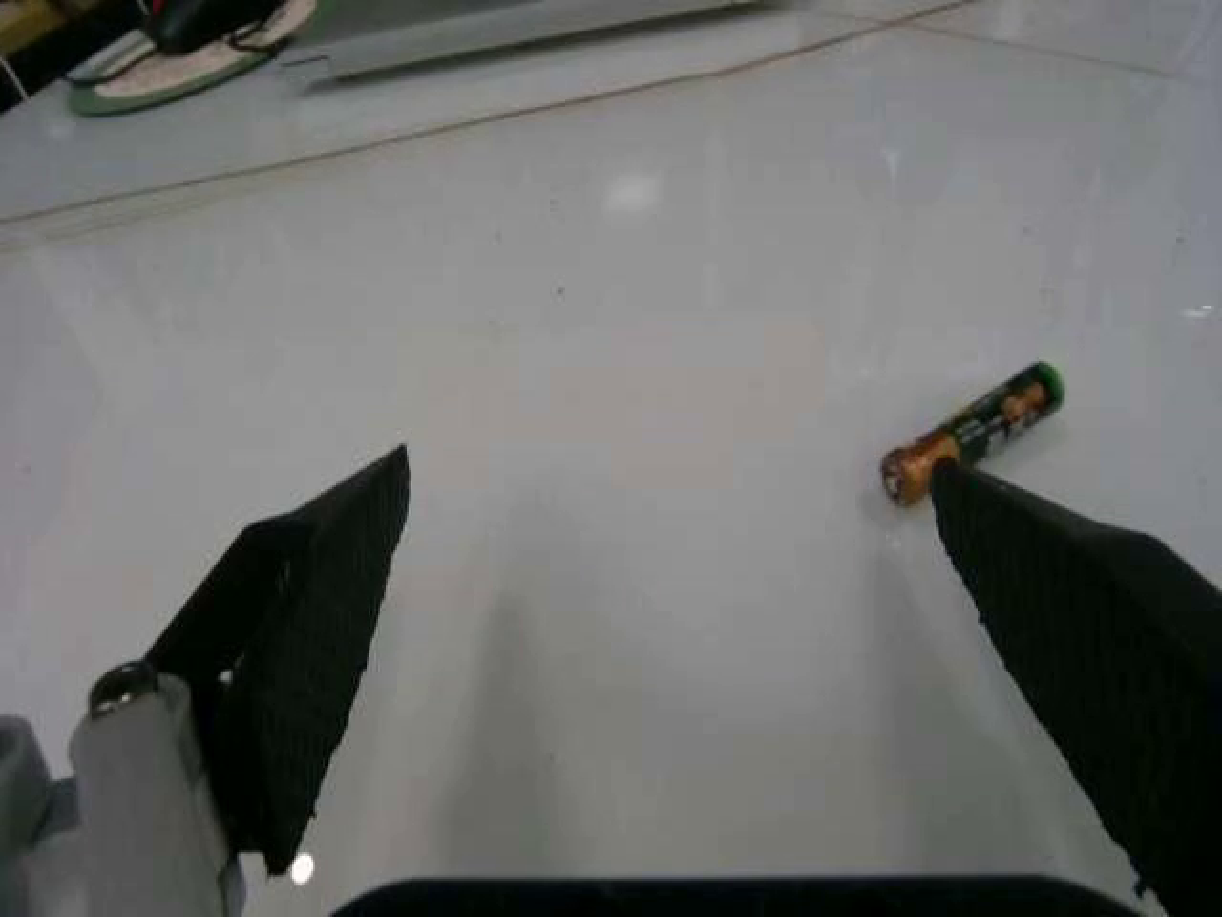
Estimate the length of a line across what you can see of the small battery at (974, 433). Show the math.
Actual span ≈ 4.2 cm
Edges: (884, 489), (1060, 380)
Apparent span = √((1060 - 884)² + (489 - 380)²) = 207 px
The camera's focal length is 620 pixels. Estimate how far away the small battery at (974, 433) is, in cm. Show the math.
Distance = focal length × actual span / apparent span = 620 × 4.2 / 207 = 12.6 cm
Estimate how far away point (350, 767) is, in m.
0.120
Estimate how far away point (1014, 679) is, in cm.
9.9
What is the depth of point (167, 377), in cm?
21.5
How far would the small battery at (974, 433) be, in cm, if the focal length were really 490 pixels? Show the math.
Distance = focal length × actual span / apparent span = 490 × 4.2 / 207 = 9.9 cm
